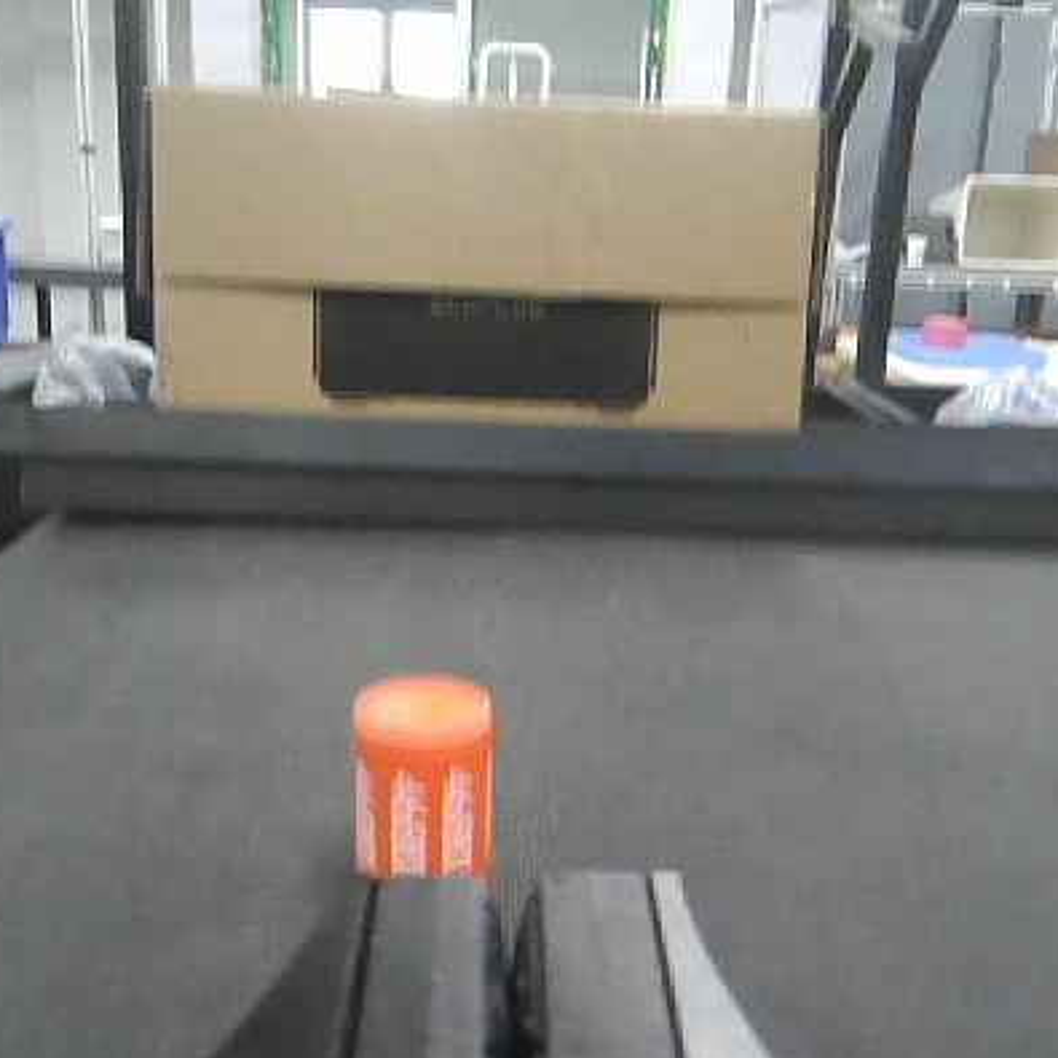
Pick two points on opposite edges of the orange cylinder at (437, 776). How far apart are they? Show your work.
Physical span ≈ 4.5 cm
Opposite edges: (354, 776), (491, 776)
Apparent span = 491 - 354 = 137 px
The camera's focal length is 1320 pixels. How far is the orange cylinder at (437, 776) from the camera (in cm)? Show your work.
Depth = focal length * physical span / apparent span = 1320 * 4.5 / 137 = 43.4 cm
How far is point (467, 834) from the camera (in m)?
0.428
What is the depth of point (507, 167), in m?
0.881
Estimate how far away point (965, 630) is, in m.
0.752
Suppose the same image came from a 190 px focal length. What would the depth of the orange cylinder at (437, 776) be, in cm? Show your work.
Depth = focal length * physical span / apparent span = 190 * 4.5 / 137 = 6.2 cm
